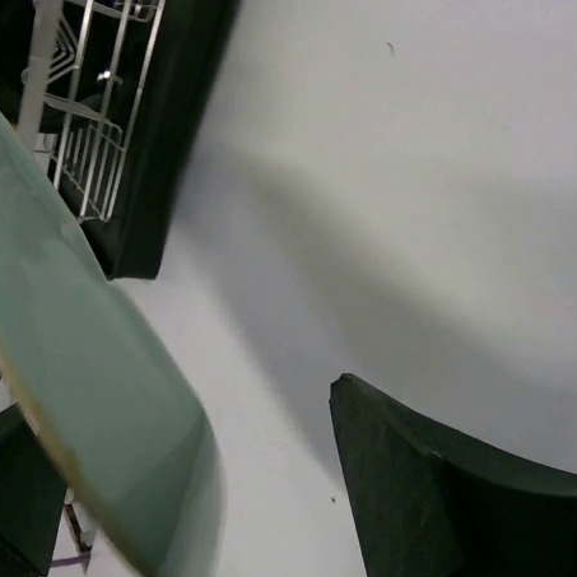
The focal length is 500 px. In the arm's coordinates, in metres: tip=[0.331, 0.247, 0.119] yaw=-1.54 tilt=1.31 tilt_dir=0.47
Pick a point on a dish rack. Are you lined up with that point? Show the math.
Dish rack: at (88, 152)
Spot straight below the gripper: (451, 393)
Offset right in the picture ~ -0.310 m
Offset up in the picture ~ 0.244 m
Picture right, in the arm's axes = (cos(yaw), sin(yaw)) = (cos(-1.54), sin(-1.54)) = (0.031, -1.000)
Picture up, in the arm's axes = (-sin(yaw), cos(yaw)) = (1.000, 0.031)
Move = offset right * picture right + offset up * picture up = -0.310 * (0.031, -1.000) + 0.244 * (1.000, 0.031) = (0.234, 0.318) m
New position = tip + move = (0.331, 0.247) + (0.234, 0.318) = (0.565, 0.565) m
Length of the move = sqrt(0.234**2 + 0.318**2) = 0.395 m
Lined up (within 0.02 m)? 0.395 >= 0.02, so no
